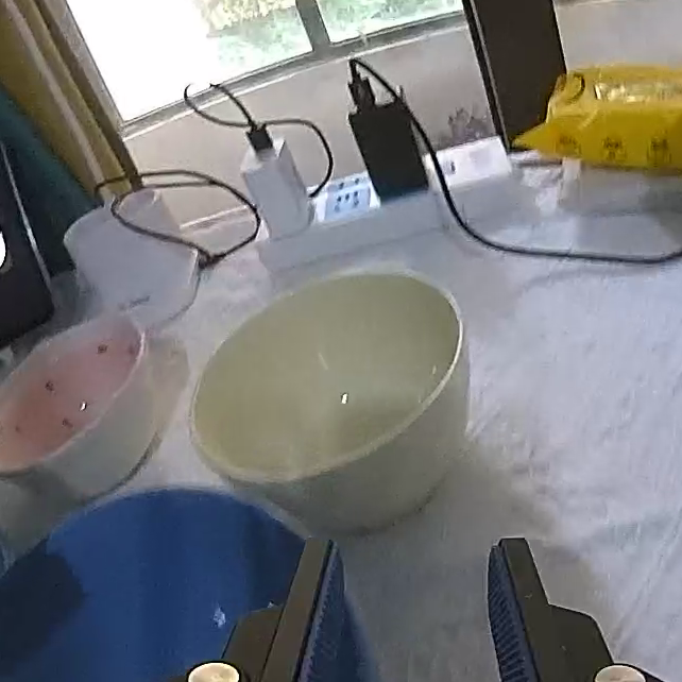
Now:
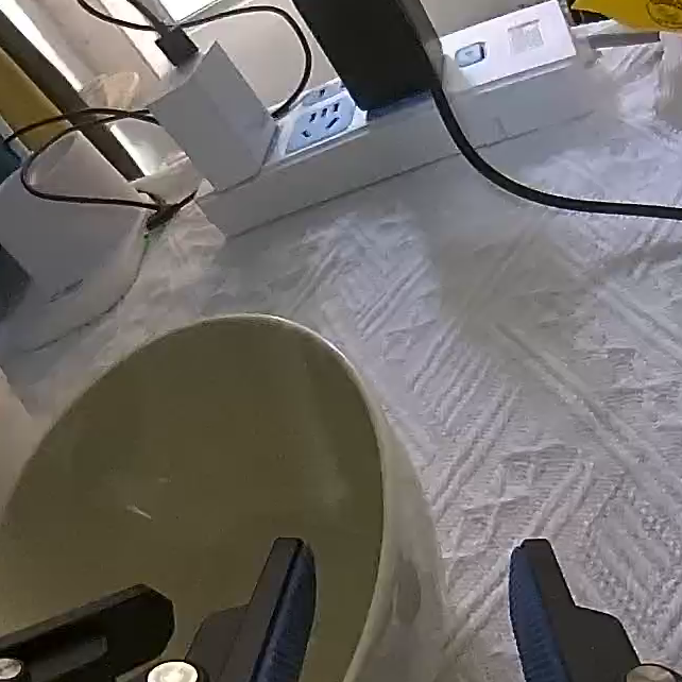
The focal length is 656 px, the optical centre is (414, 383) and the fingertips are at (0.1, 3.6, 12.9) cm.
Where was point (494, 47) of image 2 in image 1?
[461, 164]
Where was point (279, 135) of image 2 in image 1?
[316, 208]
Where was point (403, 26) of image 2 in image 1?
[412, 146]
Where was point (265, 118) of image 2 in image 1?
[306, 196]
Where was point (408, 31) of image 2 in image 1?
[414, 149]
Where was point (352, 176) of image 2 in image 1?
[366, 238]
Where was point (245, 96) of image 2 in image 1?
[297, 179]
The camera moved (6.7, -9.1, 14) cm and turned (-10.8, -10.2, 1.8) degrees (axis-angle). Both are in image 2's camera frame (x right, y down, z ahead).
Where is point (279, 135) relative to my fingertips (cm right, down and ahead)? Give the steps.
Match in image 1: (316, 208)
Lens distortion: noticeable, but triangulation still works here
With the camera's turn undone = (316, 208) rotated by (10.8, 10.2, -1.8) degrees = (423, 71)
Disparity in x = 423 − 279 = 144 px
Pixels from centre = 423 − 414 = 9 px
Depth = (focal length × move right − pixels from centre × move ahead) ÷ disparity = (656 × 6.7 − 9 × 14) ÷ 144 = (4395.2 − 126) ÷ 144 = 4269.2 ÷ 144 = 29.6 cm
Right of the camera ≈ -6.5 cm
Down from the camera ≈ -12.0 cm
Offset = (right, down, depth) − fingertips = (-6.5, -12.0, 29.6) − (0.1, 3.6, 12.9) = (-6.6, -15.6, 16.7) cm
Between the fingers? no
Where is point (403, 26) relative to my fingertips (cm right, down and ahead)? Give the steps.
Match in image 1: (412, 146)
Lens distortion: noticeable, but triangulation still works here
With the camera's turn undone = (412, 146) rotated by (10.8, 10.2, -1.8) degrees = (525, -13)
Disparity in x = 525 − 403 = 122 px
Pixels from centre = 525 − 414 = 111 px
Depth = (focal length × move right − pixels from centre × move ahead) ÷ disparity = (656 × 6.7 − 111 × 14) ÷ 122 = (4395.2 − 1554) ÷ 122 = 2841.2 ÷ 122 = 23.3 cm
Right of the camera ≈ -0.4 cm
Down from the camera ≈ -14.2 cm
Offset = (right, down, depth) − fingertips = (-0.4, -14.2, 23.3) − (0.1, 3.6, 12.9) = (-0.5, -17.8, 10.4) cm
Between the fingers? no
